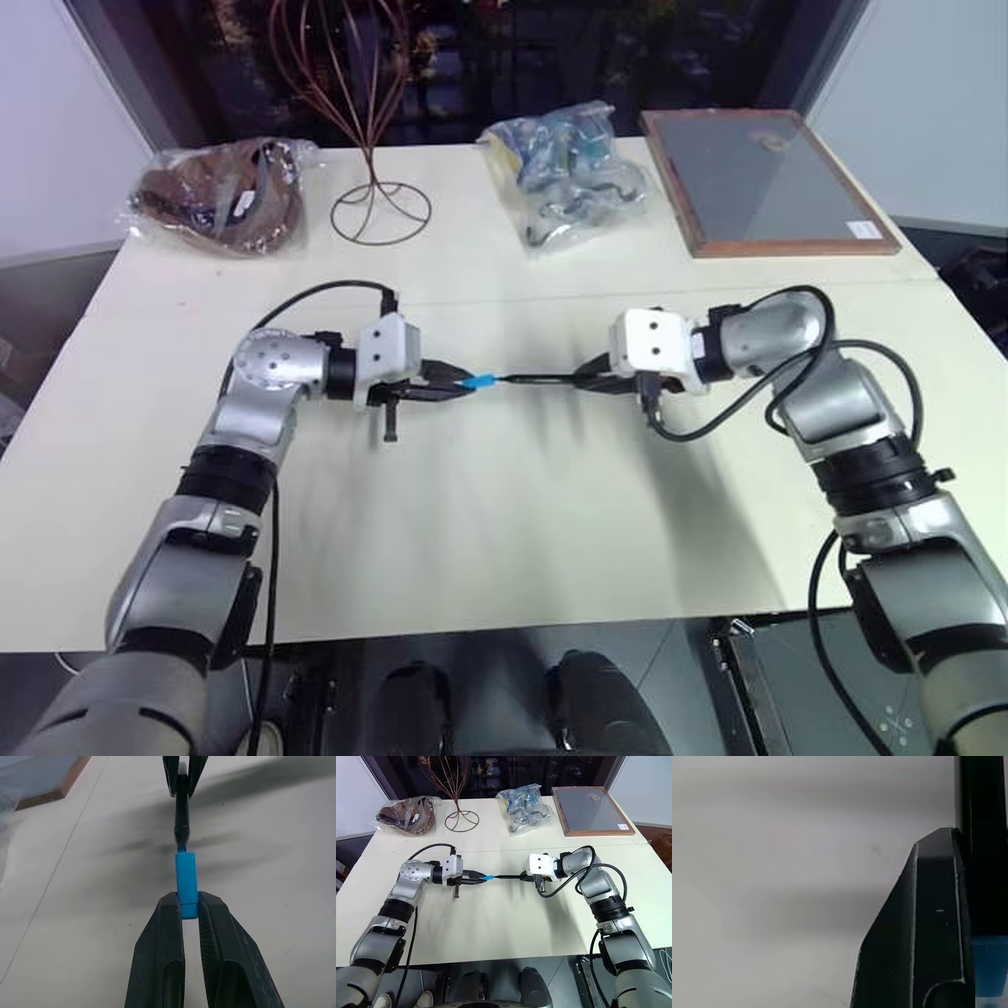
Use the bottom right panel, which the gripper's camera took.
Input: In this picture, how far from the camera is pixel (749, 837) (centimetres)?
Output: 15.6 centimetres
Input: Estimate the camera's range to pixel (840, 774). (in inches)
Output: 6.4 inches
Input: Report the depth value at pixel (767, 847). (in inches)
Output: 6.1 inches
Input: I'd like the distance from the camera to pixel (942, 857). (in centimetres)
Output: 7.7 centimetres
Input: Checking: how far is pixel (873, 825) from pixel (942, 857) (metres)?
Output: 0.086 metres
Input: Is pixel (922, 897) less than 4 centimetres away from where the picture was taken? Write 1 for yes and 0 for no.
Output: 0
